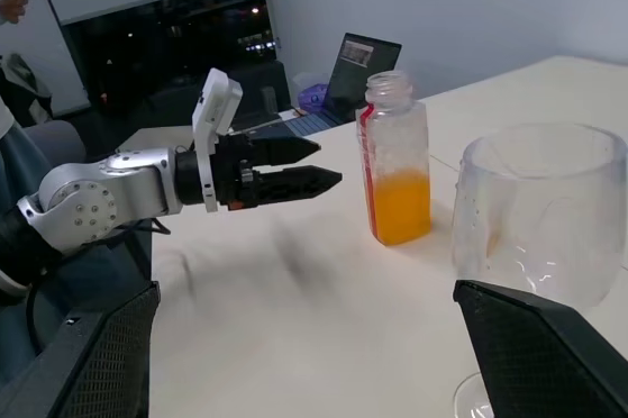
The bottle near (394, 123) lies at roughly 0.37 metres from the camera.
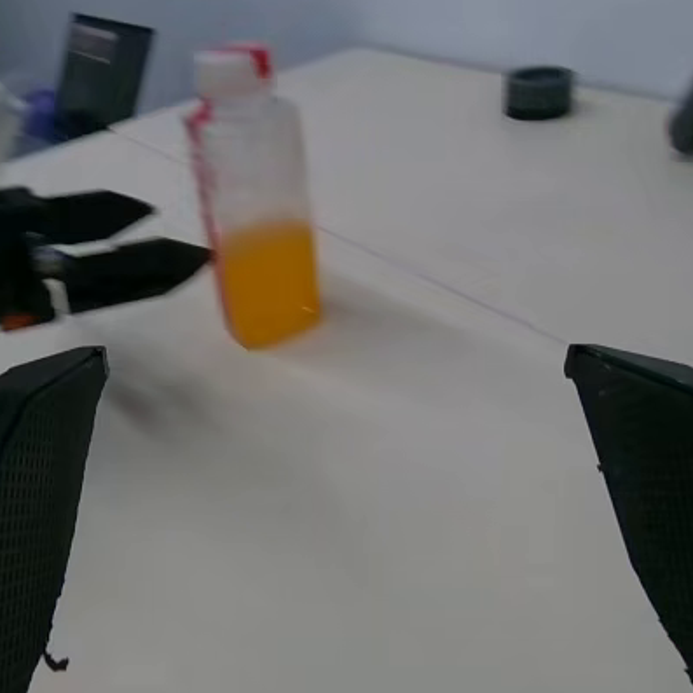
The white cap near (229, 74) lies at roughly 0.31 metres from the camera.
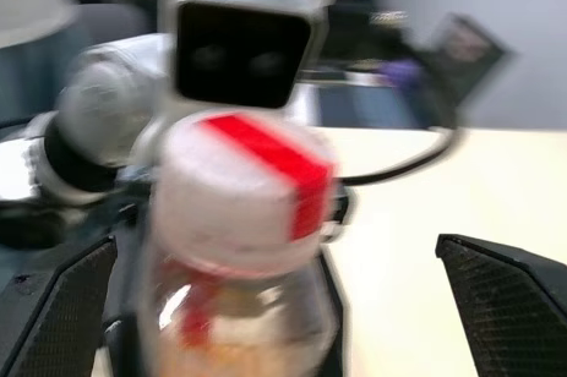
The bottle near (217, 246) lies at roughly 0.09 metres from the camera.
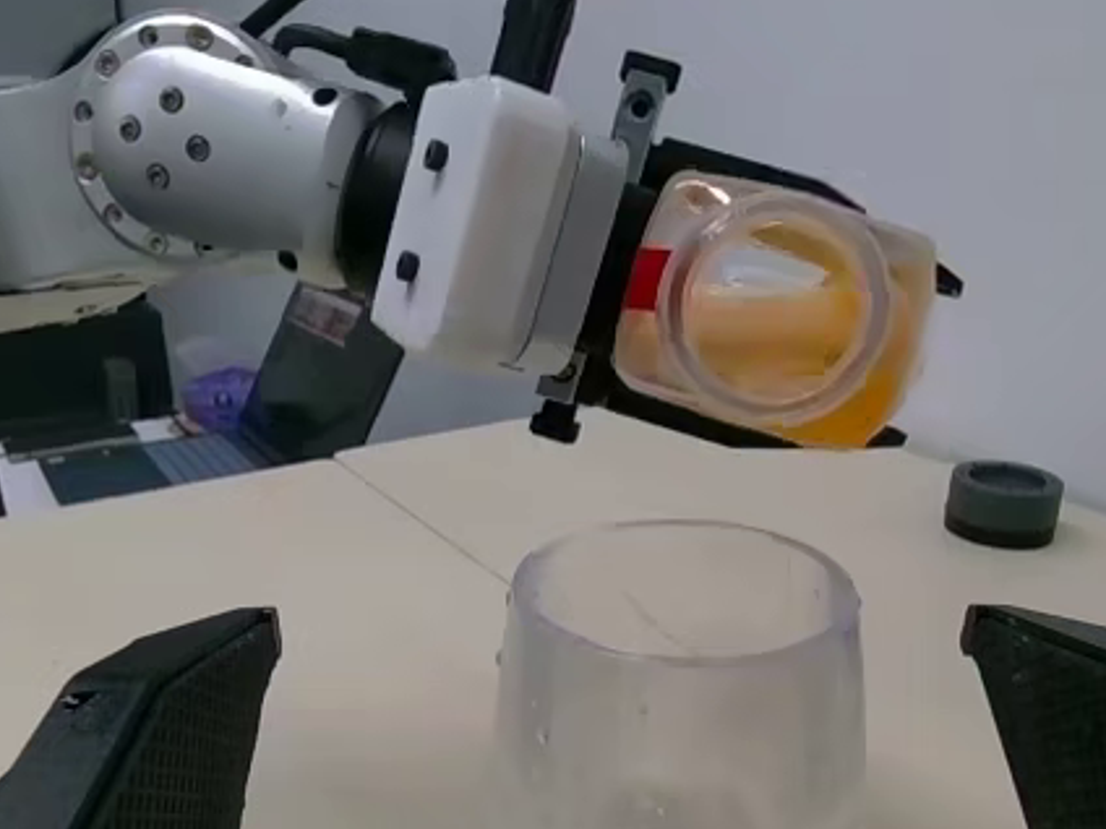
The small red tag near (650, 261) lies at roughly 0.19 metres from the camera.
